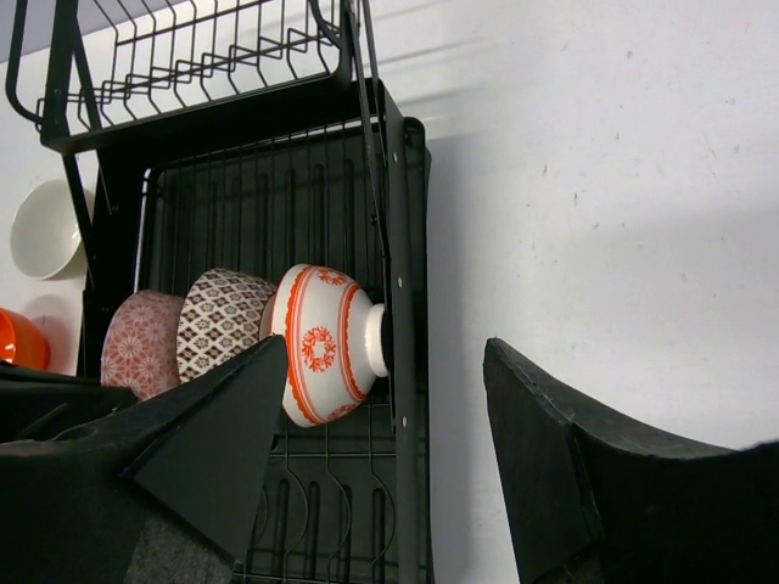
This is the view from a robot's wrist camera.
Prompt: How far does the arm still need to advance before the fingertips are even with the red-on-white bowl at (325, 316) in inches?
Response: 3.7 in

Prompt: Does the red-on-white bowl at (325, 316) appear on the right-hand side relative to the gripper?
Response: Nope

